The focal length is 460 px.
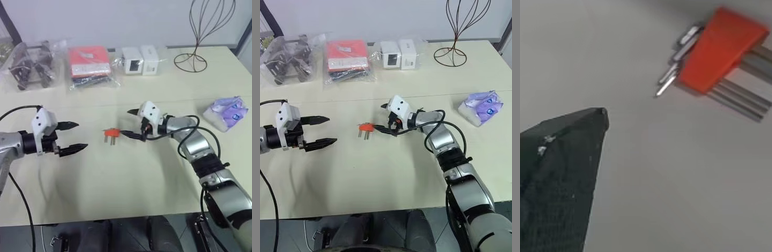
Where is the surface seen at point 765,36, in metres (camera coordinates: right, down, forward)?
(0.060, -0.045, 0.222)

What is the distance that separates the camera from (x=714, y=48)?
0.723ft

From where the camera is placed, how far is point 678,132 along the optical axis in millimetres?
205

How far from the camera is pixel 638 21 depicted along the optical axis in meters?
0.24

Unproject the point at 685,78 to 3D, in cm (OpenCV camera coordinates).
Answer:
(1.9, -2.3, 21.6)

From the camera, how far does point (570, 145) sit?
0.08m

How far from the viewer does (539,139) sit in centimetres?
7.8

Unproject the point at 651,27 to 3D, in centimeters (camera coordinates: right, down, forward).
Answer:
(0.3, -5.2, 24.1)

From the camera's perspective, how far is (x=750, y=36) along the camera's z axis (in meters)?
0.22

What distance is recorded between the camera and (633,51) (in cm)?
23.4

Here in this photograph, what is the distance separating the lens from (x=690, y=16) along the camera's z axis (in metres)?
0.24

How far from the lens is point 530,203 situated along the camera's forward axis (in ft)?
0.23
